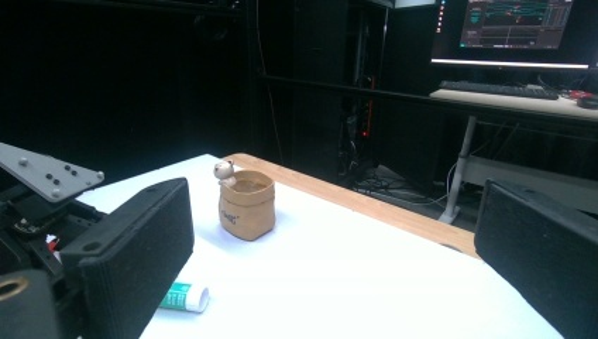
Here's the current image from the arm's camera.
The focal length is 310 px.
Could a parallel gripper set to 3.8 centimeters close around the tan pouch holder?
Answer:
No
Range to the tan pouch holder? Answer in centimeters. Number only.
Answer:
40.7
